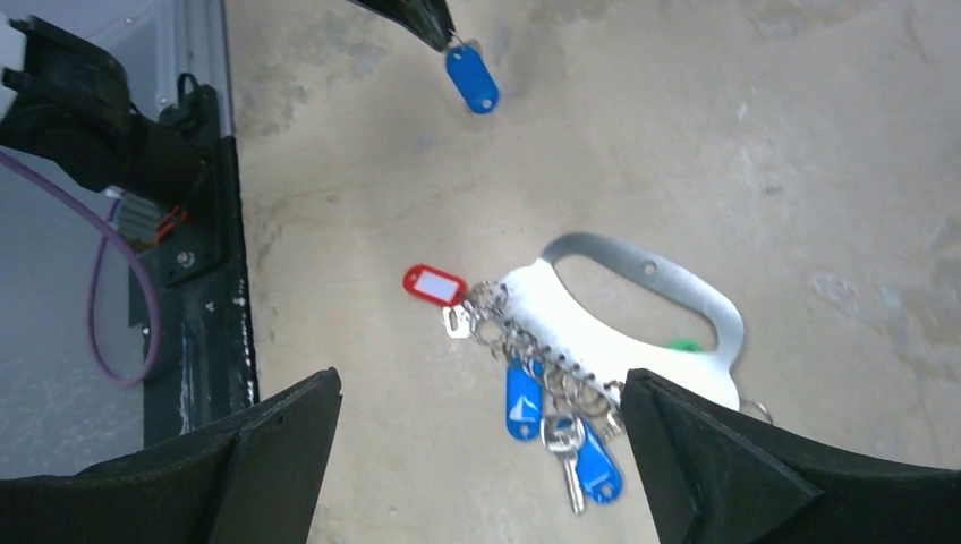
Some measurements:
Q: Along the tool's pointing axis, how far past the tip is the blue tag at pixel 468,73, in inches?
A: 8.8 in
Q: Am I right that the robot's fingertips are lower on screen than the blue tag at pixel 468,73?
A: Yes
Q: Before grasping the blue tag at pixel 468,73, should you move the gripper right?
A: No
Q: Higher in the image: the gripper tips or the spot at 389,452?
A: The gripper tips
